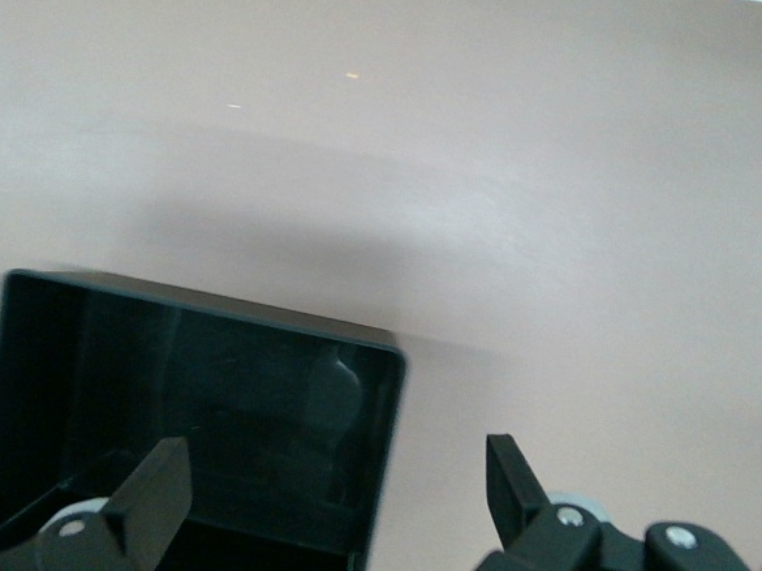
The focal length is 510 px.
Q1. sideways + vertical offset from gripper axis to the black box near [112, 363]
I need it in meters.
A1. 0.242 left, then 0.080 down

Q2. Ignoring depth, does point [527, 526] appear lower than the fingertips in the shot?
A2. yes

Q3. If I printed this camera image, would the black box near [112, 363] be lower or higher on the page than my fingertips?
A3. higher

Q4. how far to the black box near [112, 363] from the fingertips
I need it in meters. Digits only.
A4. 0.414

